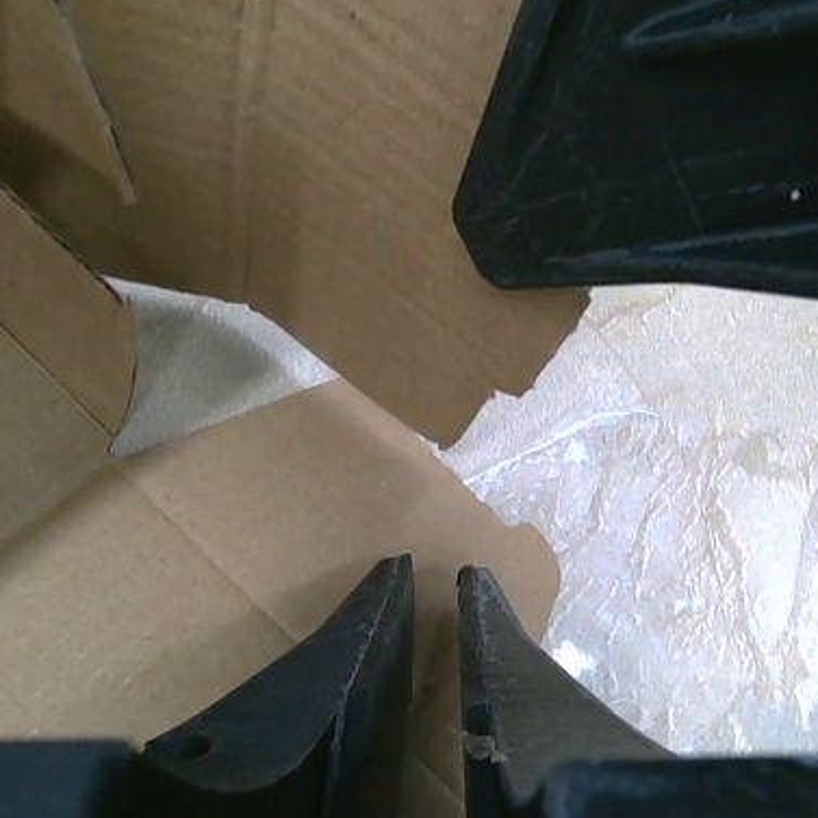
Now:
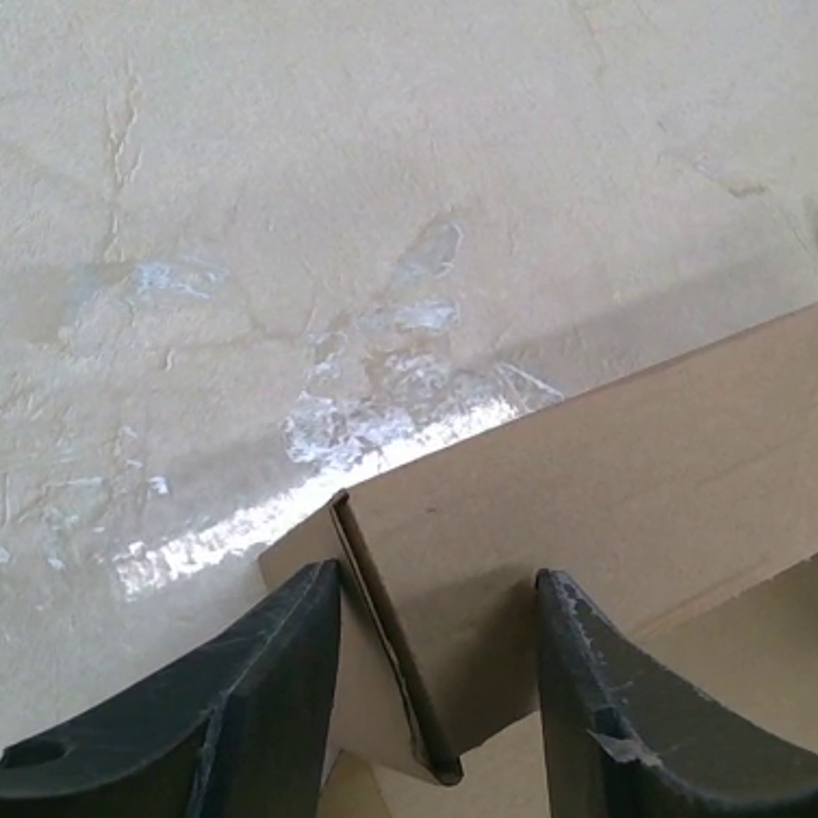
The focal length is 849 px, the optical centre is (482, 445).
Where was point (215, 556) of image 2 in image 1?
out of view
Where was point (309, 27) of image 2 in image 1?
out of view
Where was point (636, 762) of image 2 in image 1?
on the gripper
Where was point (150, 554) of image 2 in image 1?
out of view
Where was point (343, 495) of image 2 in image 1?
moved
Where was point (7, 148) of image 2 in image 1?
out of view
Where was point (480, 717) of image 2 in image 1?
moved
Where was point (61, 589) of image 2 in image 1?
out of view
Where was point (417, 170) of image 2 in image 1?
out of view
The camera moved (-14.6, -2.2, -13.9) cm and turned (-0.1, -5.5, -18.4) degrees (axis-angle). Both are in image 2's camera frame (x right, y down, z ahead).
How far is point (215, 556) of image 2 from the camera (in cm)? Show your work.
Same point in image 1: out of view, so can't triangulate
Depth by eye ~ 21.8 cm
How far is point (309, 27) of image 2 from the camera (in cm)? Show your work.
Same point in image 1: out of view, so can't triangulate
Depth by eye ~ 26.6 cm
